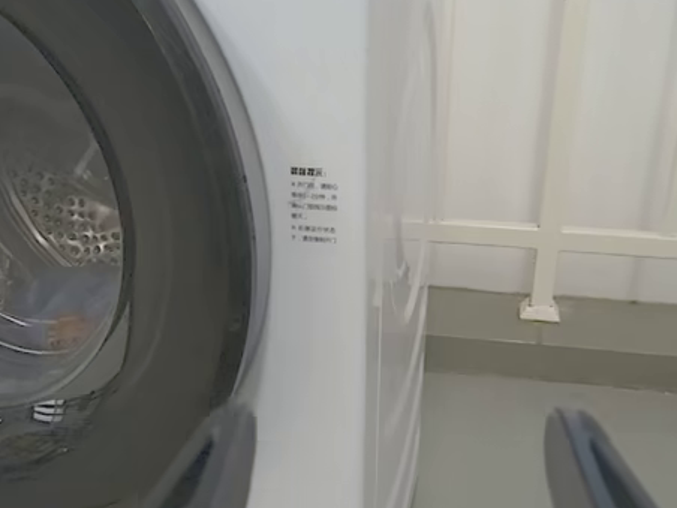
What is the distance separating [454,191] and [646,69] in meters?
0.340

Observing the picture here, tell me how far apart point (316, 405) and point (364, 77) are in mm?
205

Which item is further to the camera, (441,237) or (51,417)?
(441,237)

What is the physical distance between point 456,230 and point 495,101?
0.206m

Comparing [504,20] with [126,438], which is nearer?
[126,438]

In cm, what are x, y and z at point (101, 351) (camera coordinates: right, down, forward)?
(-15.6, 6.5, 48.9)

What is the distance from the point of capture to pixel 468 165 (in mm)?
1170

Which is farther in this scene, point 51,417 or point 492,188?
point 492,188

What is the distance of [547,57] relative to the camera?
1.096m

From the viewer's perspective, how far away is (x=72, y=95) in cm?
46.8

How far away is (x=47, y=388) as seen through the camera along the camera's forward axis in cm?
51.8

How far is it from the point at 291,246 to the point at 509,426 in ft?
2.255

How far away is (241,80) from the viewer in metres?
0.421

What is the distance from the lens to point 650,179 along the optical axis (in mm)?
1152

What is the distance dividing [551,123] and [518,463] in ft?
1.611

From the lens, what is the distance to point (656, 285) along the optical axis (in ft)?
4.119

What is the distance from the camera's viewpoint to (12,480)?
1.624 ft

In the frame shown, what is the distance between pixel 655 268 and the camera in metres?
1.250

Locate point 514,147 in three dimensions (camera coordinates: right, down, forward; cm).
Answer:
(27.7, -16.5, 114.7)

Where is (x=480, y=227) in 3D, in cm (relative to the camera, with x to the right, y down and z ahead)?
(22.7, -4.2, 116.2)

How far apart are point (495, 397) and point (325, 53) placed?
810 mm
